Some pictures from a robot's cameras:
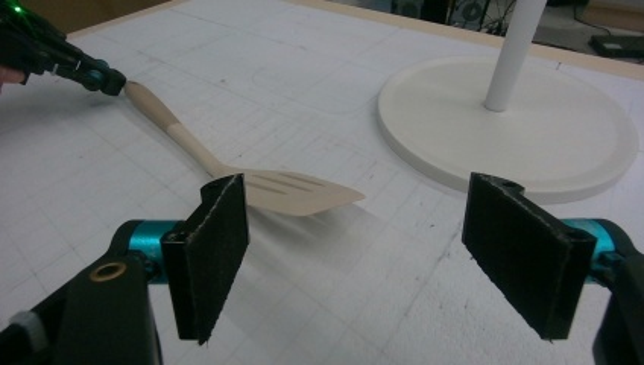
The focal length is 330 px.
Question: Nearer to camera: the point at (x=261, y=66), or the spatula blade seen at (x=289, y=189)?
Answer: the spatula blade seen at (x=289, y=189)

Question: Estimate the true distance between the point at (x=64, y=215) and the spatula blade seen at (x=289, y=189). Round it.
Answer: That's roughly 0.17m.

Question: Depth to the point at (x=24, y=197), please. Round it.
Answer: 0.26m or so.

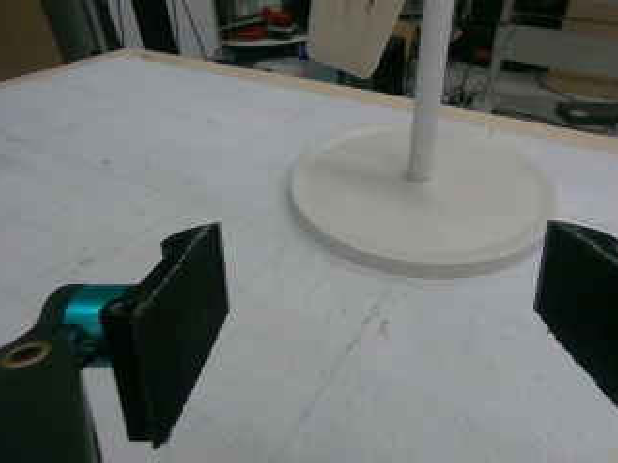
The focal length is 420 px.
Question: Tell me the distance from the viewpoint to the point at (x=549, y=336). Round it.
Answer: 0.22m or so.

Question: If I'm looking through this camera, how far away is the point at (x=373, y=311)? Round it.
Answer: Approximately 0.24m.

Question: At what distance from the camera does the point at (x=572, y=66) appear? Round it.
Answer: About 1.71m.

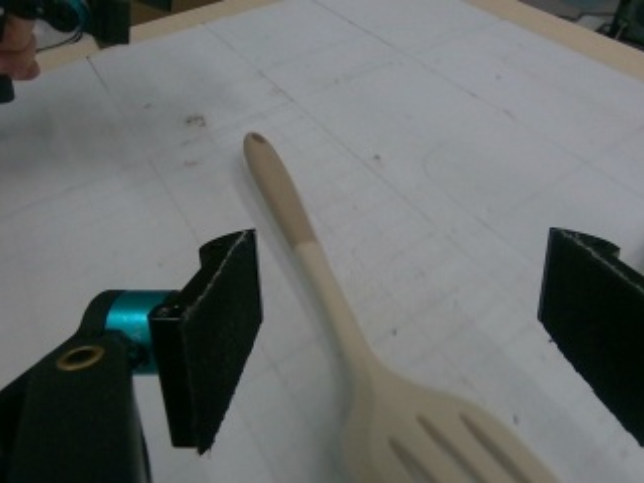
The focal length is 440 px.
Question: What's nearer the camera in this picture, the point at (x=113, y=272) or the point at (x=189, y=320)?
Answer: The point at (x=189, y=320) is closer to the camera.

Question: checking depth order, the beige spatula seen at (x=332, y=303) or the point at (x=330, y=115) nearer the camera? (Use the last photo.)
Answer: That's the beige spatula seen at (x=332, y=303).

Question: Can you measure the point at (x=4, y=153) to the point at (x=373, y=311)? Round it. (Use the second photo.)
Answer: I get 0.40m.

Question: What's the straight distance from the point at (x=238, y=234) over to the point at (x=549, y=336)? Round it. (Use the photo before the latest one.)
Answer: That's roughly 0.21m.

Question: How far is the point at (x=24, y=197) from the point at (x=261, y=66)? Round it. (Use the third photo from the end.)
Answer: About 0.26m apart.

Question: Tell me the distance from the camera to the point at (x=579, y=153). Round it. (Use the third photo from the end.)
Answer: That's 0.25m.

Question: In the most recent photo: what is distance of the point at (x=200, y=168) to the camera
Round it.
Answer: 0.33m from the camera.

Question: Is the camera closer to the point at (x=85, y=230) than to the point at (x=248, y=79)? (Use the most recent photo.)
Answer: yes

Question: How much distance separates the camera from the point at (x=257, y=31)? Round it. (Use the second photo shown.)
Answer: Somewhere near 2.98m.

